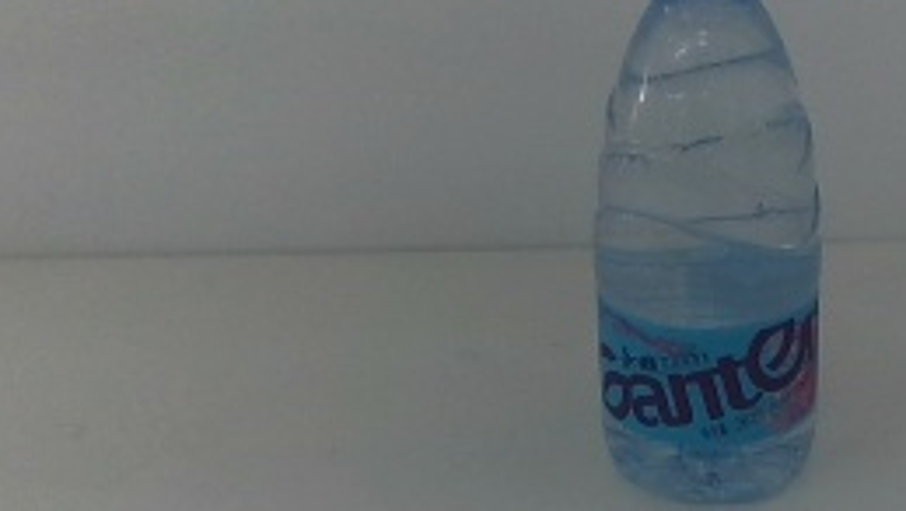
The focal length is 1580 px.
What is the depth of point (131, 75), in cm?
60.1
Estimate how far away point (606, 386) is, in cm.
45.8
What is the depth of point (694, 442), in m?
0.448
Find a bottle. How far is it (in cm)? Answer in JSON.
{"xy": [711, 208], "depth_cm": 41.8}
